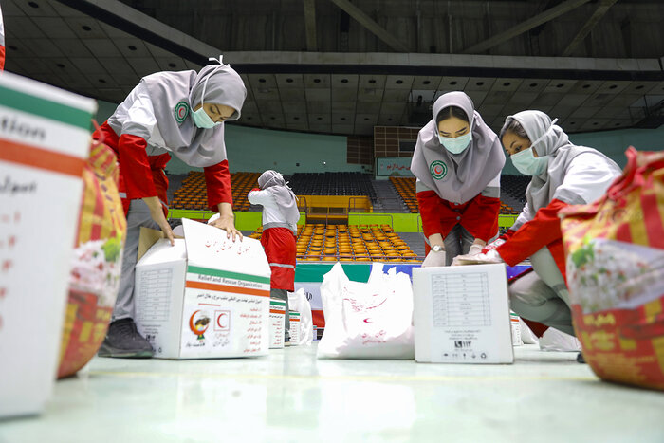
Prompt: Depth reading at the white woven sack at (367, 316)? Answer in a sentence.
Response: I'd say 2.01 metres.

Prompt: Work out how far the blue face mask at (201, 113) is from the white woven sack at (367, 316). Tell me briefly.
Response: Around 1.02 metres, point to point.

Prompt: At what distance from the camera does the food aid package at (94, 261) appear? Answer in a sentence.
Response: It's roughly 1.10 metres from the lens.

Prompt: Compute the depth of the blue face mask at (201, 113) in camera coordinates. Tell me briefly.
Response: About 2.04 metres.

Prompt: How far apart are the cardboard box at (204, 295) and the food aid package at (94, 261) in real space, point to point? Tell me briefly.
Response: Just about 0.66 metres.

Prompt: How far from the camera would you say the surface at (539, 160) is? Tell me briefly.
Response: 2.11 metres.

